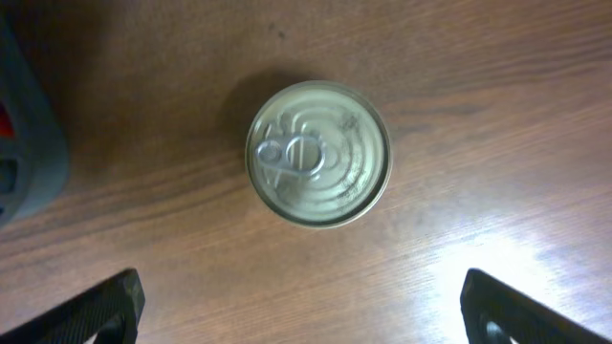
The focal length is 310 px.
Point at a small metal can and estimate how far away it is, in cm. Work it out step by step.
Location: (317, 139)
Edge pixels: (318, 81), (318, 227)
Size in the image = 227 - 81 = 146 px
True size ~ 7.8 cm
Distance from the camera = focal length * true size / size in the image = 310 * 7.8 / 146 = 16.6 cm
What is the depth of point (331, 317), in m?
0.202
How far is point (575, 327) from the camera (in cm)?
6.2
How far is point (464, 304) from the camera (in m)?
0.093
